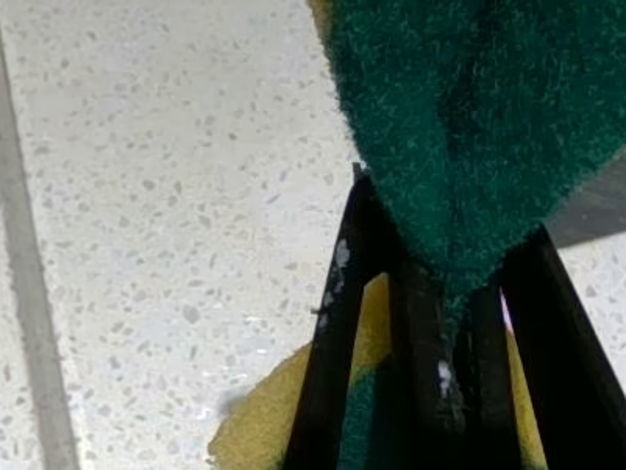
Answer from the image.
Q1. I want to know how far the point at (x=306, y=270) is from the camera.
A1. About 336 mm.

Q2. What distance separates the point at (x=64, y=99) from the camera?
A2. About 369 mm.

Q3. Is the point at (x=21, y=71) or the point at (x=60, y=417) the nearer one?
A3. The point at (x=60, y=417).

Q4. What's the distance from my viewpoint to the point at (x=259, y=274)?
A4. About 336 mm.

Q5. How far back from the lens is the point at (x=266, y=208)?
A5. About 347 mm.

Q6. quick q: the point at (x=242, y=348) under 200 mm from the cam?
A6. Nope.

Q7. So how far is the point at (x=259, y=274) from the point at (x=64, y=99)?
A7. About 101 mm.

